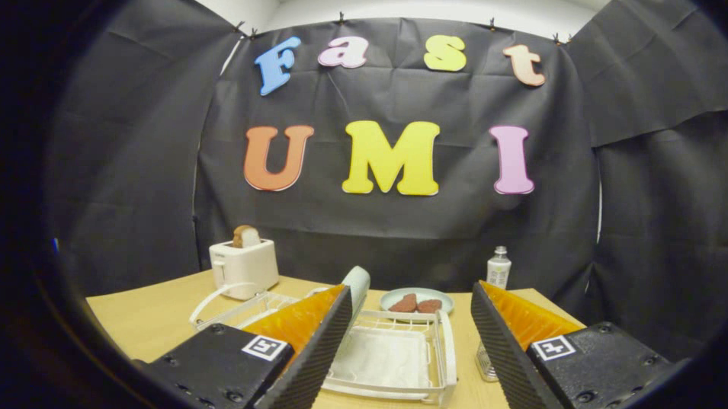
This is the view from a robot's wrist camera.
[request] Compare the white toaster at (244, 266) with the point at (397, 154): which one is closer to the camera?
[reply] white toaster at (244, 266)
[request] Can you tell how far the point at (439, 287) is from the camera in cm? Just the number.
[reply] 82.5
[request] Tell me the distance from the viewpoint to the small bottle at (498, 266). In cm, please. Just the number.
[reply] 51.3
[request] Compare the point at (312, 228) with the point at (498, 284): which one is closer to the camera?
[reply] point at (498, 284)
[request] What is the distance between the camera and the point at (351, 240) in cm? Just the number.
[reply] 88.8
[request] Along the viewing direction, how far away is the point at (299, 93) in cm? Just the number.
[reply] 95.7
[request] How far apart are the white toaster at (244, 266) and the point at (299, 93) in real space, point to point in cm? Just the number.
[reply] 82.5
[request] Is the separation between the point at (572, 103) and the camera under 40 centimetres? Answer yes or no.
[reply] No
